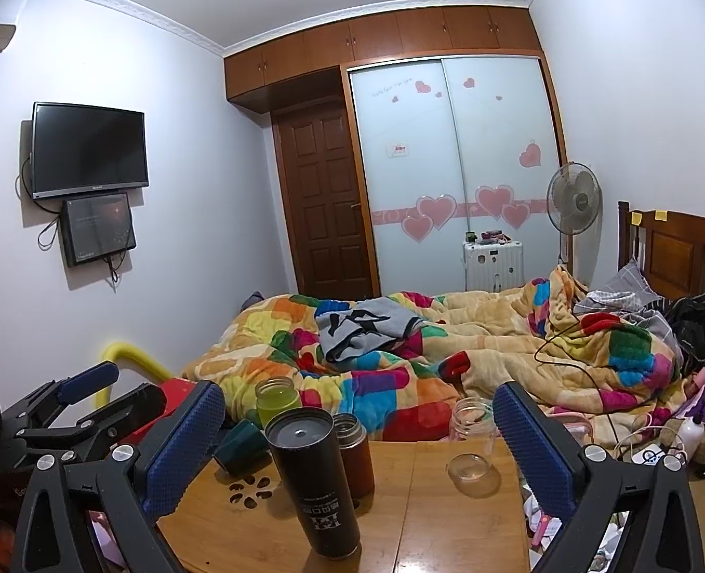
How much distance separates the camera from the spot at pixel (490, 253)? Roughly is fine. Use a full sentence. Answer: The picture puts the spot at pixel (490, 253) at a depth of 6 ft.
Checking: how far is the spot at pixel (455, 42) from my camera right now? Roughly is fine. Use a full sentence. Answer: The distance between the lens and the spot at pixel (455, 42) is 6 ft.
How far does the spot at pixel (448, 263) lie from the point of view of this shot? Roughly is fine. Use a full sentence. Answer: Along the camera's viewing axis, the spot at pixel (448, 263) is 8 ft out.
What's the distance from my viewpoint to the spot at pixel (253, 297)? Roughly is fine. Use a full sentence. Answer: The range from the camera to the spot at pixel (253, 297) is 7 ft.
Give the 3D distance separating the dark teal cup located at (240, 447) and the spot at pixel (448, 263). Roughly is fine. Use a full sentence. Answer: A string stretched from the dark teal cup located at (240, 447) to the spot at pixel (448, 263) would measure 7 ft.
Does the dark teal cup located at (240, 447) appear deeper in the image than the spot at pixel (236, 515)? Answer yes or no. Answer: Yes.
